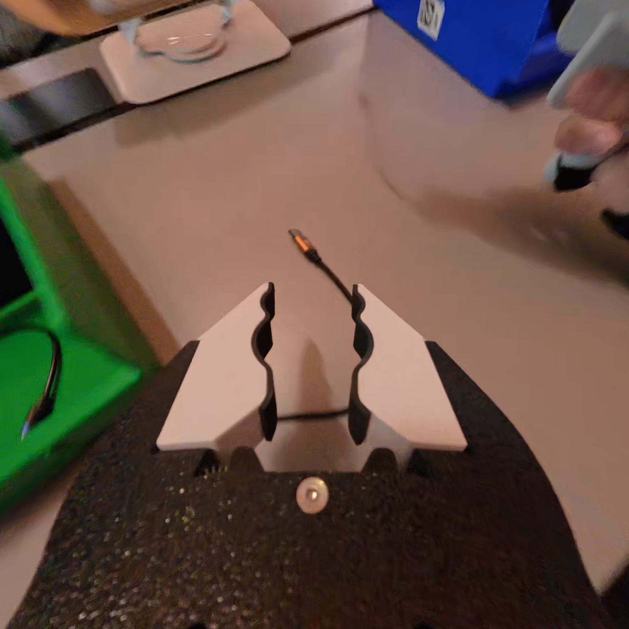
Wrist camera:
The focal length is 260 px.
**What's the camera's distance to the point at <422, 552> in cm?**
I'd estimate 4.3 cm.

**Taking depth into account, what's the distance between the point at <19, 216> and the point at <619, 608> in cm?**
Somewhere around 40.4 cm.

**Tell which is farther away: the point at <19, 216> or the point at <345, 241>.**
The point at <345, 241> is deeper.

